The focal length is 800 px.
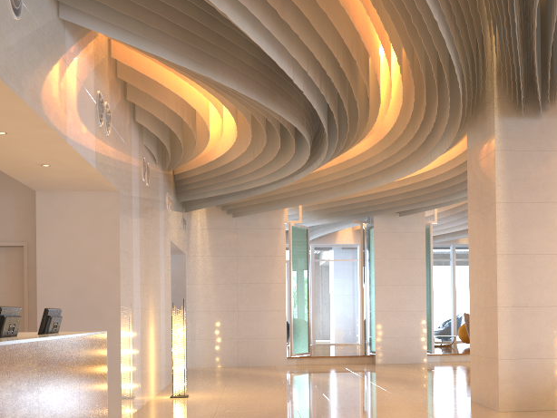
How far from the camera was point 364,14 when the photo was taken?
27.5 ft

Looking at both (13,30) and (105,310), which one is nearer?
(13,30)

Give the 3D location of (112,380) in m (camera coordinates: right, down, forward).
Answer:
(-1.85, 1.92, 9.08)

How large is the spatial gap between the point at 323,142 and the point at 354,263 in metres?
15.1

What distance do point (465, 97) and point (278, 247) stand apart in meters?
10.2

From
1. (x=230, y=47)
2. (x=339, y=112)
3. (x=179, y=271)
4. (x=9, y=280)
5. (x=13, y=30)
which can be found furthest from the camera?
(x=179, y=271)

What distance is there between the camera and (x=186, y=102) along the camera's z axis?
11.4 meters

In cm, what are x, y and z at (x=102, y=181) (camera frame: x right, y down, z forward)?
(-181, -27, 870)

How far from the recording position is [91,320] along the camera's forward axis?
9159mm

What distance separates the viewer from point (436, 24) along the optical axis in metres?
7.46

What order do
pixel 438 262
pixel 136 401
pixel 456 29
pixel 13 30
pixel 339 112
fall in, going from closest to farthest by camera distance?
pixel 13 30
pixel 456 29
pixel 136 401
pixel 339 112
pixel 438 262

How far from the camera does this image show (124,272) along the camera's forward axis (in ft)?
31.4

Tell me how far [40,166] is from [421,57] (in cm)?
397

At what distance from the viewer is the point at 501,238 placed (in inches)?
371

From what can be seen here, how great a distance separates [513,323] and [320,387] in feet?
14.6

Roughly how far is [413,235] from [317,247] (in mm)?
7855

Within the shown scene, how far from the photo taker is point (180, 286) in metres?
18.4

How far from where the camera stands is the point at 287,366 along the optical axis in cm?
1839

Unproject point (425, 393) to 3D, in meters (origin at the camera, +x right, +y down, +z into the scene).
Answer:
(2.14, 2.70, 11.46)

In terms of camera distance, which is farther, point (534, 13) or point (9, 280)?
point (9, 280)

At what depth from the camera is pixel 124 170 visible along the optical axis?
9.81 meters

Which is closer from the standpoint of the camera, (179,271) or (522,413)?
(522,413)

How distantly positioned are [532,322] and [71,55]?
5818 millimetres
